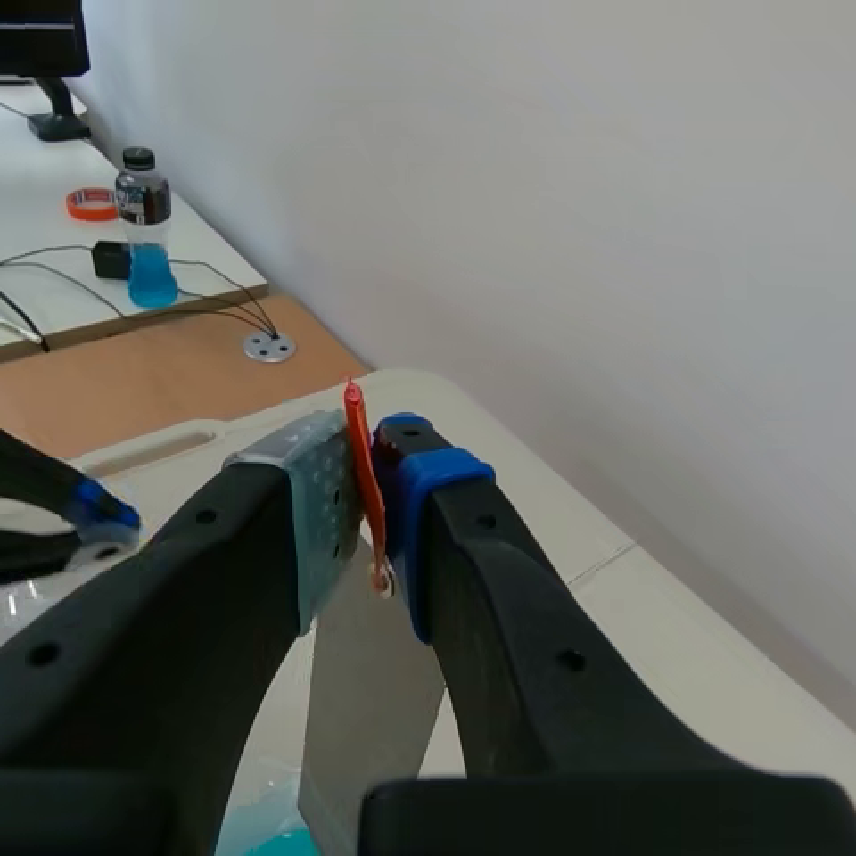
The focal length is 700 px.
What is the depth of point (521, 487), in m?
0.57
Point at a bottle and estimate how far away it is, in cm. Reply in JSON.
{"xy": [141, 188], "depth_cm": 91.1}
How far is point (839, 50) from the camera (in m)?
0.45
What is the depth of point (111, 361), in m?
0.94
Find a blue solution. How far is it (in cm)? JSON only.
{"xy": [152, 286], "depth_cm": 102.3}
